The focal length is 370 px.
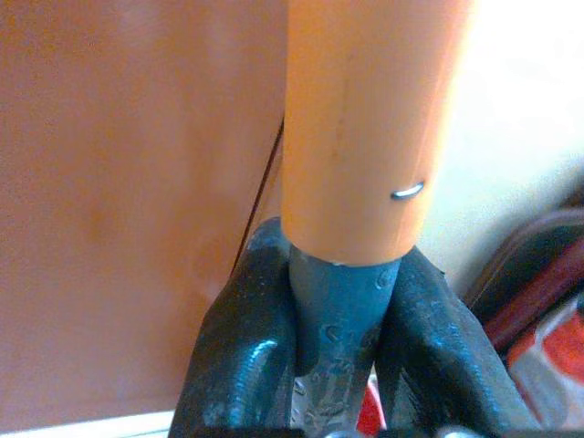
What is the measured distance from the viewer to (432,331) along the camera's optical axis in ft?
0.20

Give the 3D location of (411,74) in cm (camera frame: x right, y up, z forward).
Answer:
(1.7, 2.1, 5.3)

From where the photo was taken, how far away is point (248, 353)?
0.197 feet

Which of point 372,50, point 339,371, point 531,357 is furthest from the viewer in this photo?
point 531,357

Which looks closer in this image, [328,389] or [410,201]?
[410,201]

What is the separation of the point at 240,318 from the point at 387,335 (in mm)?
29

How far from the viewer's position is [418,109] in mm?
56

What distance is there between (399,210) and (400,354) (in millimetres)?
27

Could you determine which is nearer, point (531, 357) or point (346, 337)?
point (346, 337)

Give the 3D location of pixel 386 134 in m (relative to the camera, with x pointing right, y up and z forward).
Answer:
(0.014, 0.013, 0.057)

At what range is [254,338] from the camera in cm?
6.1

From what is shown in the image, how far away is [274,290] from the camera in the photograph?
0.07m

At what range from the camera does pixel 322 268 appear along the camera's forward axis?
61 mm

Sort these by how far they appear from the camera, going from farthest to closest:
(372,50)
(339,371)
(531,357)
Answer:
(531,357)
(339,371)
(372,50)

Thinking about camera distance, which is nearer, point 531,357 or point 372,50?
point 372,50

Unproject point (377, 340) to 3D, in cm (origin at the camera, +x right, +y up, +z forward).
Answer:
(1.7, -2.5, 7.5)

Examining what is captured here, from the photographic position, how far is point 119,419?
2.632 feet

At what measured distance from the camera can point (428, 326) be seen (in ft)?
0.20

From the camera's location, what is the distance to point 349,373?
0.252 feet
